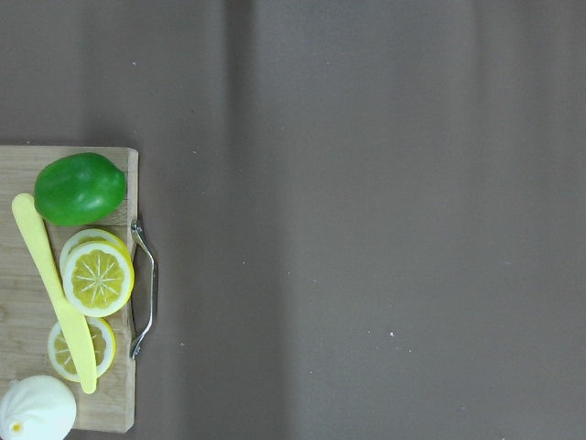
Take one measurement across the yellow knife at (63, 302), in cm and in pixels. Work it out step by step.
Actual size ≈ 16.9 cm
Endpoints: (21, 194), (96, 386)
Size in the image = sqrt((96 - 21)^2 + (386 - 194)^2) = 206 px
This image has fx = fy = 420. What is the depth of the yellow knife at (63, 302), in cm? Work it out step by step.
Distance = focal length * actual size / size in the image = 420 * 16.9 / 206 = 34.5 cm
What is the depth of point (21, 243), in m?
0.36
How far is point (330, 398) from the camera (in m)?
0.35
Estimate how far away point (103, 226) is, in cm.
34.9
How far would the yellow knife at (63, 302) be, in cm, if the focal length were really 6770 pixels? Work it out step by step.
Distance = focal length * actual size / size in the image = 6770 * 16.9 / 206 = 555.4 cm
